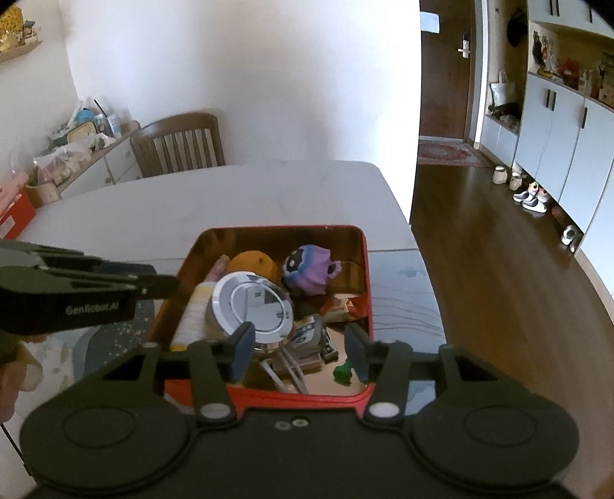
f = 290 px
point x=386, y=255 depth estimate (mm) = 346
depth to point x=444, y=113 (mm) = 2321
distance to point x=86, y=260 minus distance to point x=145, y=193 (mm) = -385
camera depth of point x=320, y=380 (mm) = 233
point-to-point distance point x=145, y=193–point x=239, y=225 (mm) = 304
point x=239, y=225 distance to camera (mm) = 422
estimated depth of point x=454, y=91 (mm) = 2141
